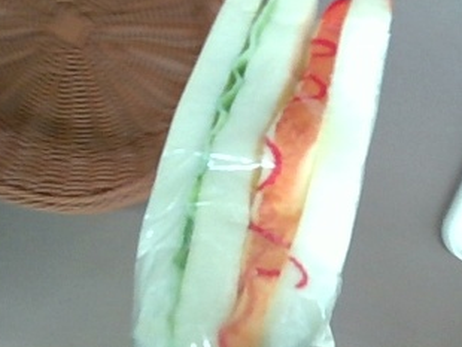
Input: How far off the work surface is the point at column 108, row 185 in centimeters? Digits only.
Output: 4.2
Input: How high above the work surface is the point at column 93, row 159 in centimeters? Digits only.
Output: 1.8
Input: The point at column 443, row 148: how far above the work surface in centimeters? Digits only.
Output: 0.0
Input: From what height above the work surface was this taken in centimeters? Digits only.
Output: 49.4
